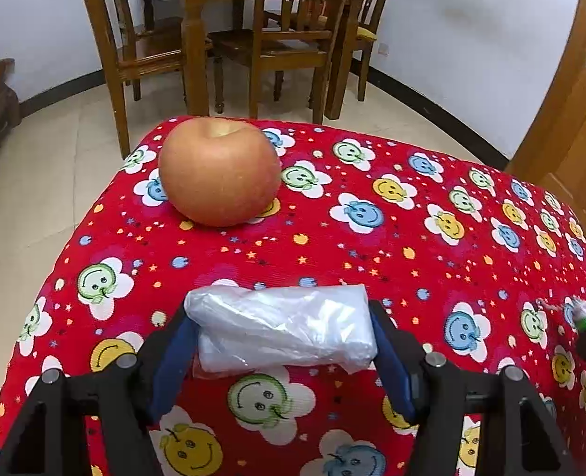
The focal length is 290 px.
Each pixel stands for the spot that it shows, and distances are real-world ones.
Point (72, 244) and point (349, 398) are 19.2 centimetres apart.
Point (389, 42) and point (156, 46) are 149.0 centimetres apart.
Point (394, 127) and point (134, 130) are 139.5 centimetres apart.
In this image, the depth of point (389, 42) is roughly 155.1 centimetres.
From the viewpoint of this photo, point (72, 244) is 15.3 centimetres away.
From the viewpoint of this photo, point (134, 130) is 121.8 centimetres away.
